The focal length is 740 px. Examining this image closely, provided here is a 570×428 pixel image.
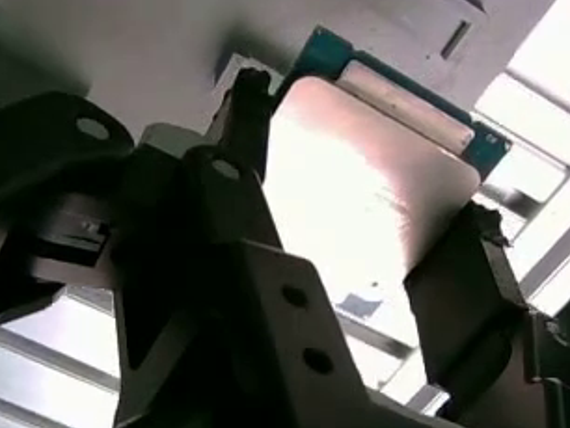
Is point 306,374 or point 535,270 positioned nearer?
point 306,374

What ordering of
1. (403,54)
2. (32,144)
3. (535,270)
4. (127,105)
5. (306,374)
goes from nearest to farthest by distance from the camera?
(306,374)
(32,144)
(403,54)
(127,105)
(535,270)

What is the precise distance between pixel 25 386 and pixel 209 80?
0.168 meters

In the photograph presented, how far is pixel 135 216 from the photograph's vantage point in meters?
0.106

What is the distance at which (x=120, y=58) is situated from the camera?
236 mm

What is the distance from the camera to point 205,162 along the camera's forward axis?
109 millimetres

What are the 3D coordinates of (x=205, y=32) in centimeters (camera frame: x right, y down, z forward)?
(-2.4, -5.6, 23.0)

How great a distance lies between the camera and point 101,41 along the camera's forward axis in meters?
0.233

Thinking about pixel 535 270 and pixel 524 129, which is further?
pixel 535 270

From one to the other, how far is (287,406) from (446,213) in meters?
0.084

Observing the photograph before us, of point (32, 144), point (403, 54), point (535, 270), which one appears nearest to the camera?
point (32, 144)

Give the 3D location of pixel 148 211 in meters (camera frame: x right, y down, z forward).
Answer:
(-0.019, 0.000, 0.105)

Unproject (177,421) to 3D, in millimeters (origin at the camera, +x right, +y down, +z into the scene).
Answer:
(-11, 21, 74)

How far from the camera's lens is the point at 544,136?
24.9cm

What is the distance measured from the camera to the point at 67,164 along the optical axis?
98mm

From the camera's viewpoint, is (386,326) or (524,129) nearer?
(524,129)

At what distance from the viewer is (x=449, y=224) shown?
5.81 inches

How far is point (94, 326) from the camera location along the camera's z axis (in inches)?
11.86

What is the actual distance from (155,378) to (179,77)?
16.1 cm

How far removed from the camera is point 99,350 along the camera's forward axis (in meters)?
0.309

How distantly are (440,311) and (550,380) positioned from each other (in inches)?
1.69

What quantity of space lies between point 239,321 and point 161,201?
32mm
